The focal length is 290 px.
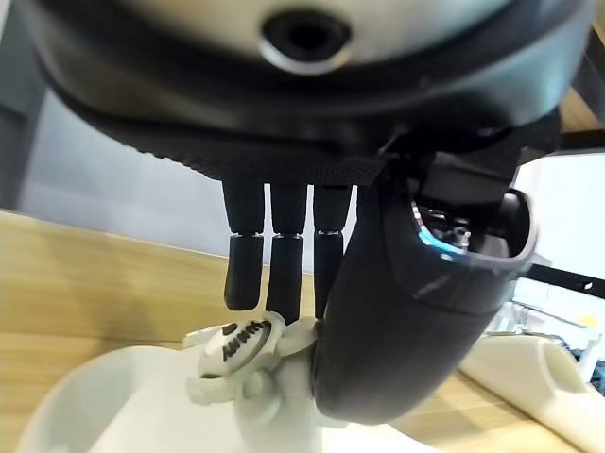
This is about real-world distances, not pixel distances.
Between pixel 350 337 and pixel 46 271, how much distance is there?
222 mm

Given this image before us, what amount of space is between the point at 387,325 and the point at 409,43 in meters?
0.049

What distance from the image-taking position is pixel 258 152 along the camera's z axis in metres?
0.060

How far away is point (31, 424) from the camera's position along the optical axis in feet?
0.402

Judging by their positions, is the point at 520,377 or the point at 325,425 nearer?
the point at 325,425

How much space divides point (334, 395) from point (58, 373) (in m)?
0.174

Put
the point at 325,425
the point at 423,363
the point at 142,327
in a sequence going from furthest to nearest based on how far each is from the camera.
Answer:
the point at 142,327, the point at 325,425, the point at 423,363

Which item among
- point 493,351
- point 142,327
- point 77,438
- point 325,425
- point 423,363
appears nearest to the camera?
point 423,363

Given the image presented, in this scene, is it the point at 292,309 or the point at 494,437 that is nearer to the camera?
the point at 292,309

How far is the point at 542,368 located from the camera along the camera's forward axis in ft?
0.925

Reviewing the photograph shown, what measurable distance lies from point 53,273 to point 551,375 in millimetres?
440

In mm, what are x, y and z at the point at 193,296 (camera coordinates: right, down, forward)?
(-100, 49, 235)

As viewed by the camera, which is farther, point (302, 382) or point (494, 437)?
point (494, 437)

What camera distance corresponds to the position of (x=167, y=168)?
253 millimetres

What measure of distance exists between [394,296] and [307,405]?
58mm

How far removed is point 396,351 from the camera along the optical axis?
61 millimetres

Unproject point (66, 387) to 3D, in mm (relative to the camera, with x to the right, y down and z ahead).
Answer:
(-125, 76, 142)

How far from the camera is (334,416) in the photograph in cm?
8.2

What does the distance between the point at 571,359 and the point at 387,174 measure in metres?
0.392

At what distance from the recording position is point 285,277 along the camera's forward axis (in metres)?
0.141

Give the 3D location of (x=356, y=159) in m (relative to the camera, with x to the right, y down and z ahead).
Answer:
(0.009, -0.017, 0.061)

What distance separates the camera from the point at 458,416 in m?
0.247

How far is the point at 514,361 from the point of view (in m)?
0.302
